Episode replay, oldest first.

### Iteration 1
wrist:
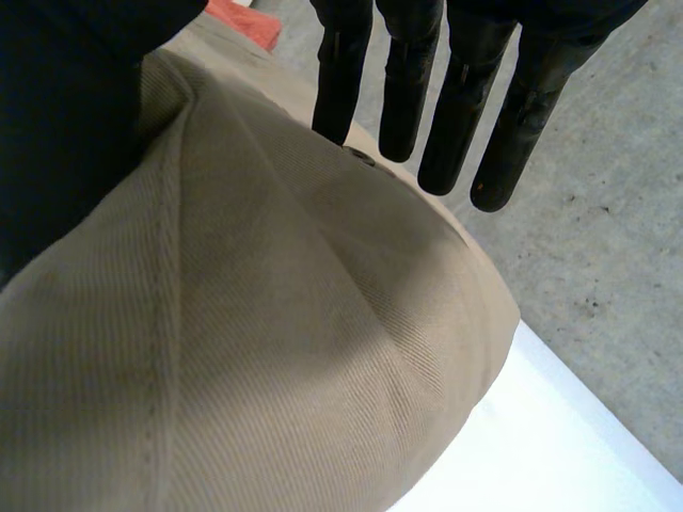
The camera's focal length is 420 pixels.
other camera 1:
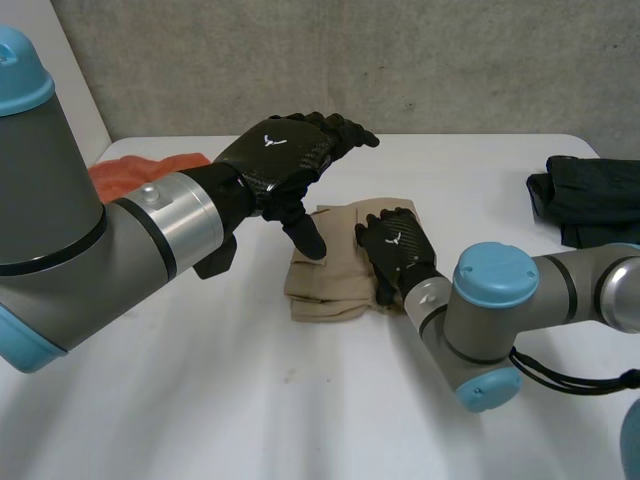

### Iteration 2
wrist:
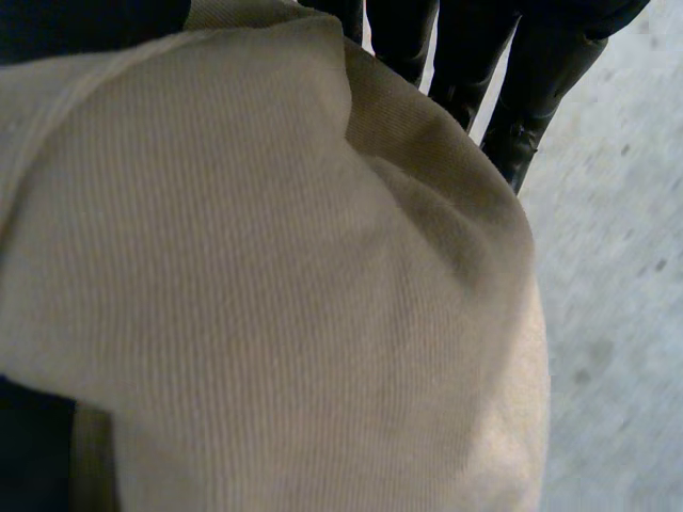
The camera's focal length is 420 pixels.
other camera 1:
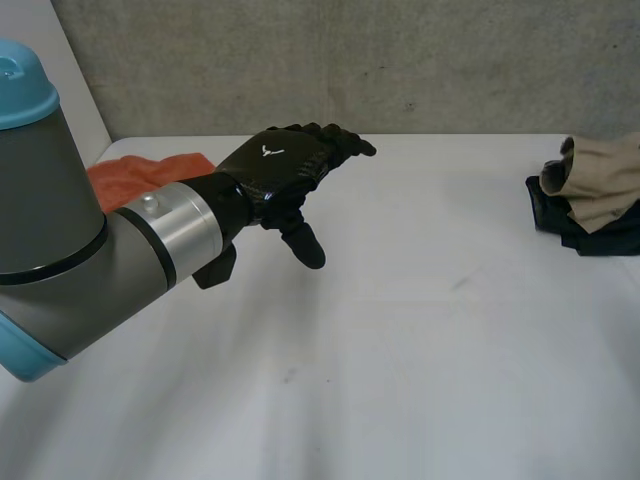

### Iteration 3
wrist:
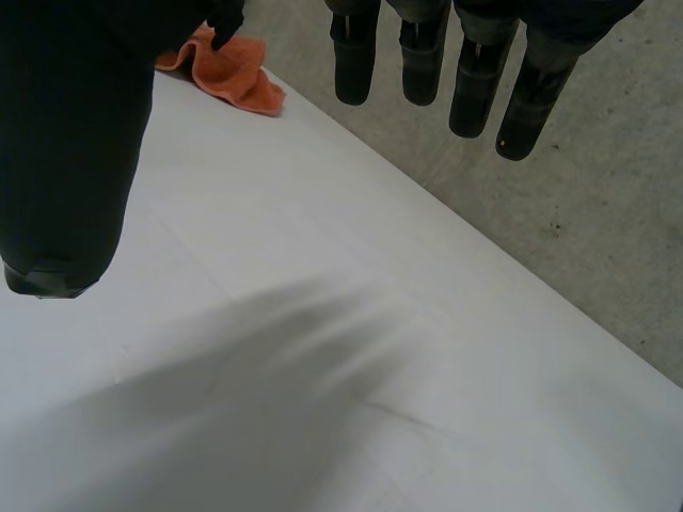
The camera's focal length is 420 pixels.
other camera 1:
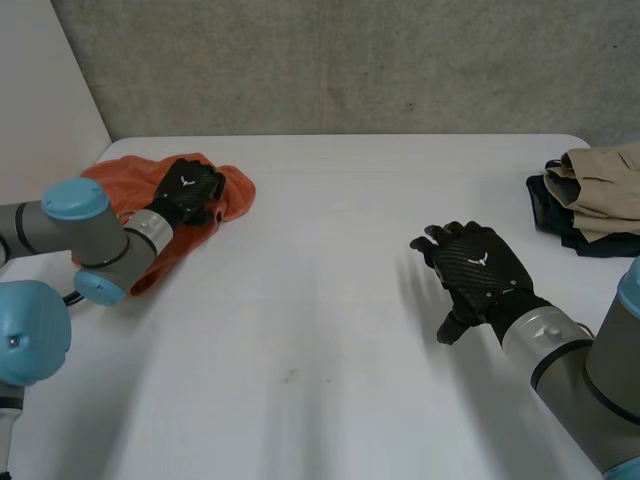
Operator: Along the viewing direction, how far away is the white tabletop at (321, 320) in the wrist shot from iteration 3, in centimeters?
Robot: 25.8
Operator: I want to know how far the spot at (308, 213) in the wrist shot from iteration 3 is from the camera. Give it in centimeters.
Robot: 37.5
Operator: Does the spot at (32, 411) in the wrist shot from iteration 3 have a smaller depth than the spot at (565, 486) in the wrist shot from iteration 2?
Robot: yes
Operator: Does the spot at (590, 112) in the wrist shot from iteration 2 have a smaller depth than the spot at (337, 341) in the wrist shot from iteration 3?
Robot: no
